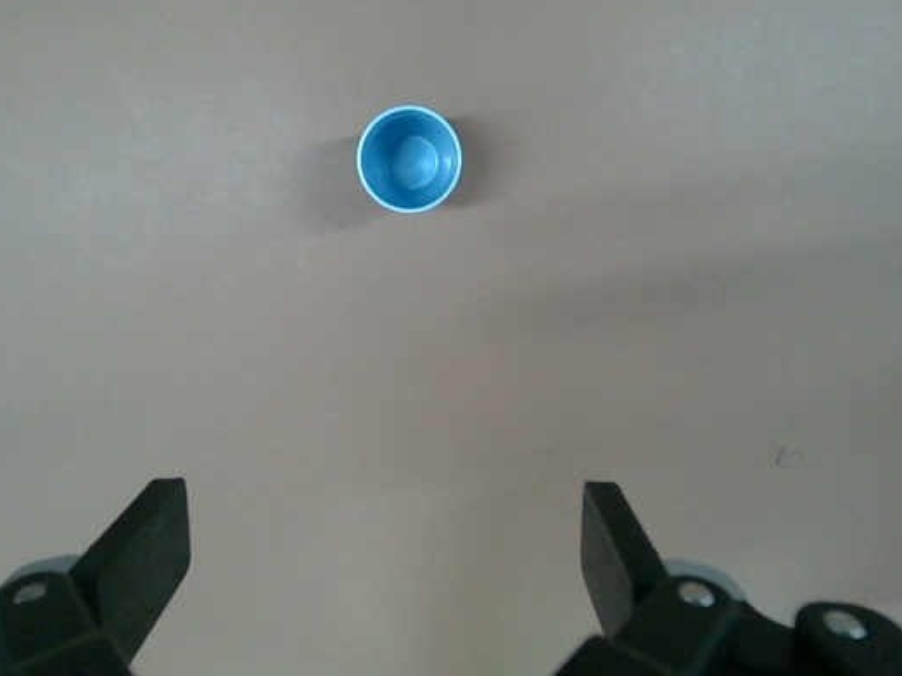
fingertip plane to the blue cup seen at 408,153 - 16.5 in
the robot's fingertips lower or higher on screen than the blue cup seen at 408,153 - lower
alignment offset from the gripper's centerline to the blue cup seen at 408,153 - 0.2 in left / 4.9 in up
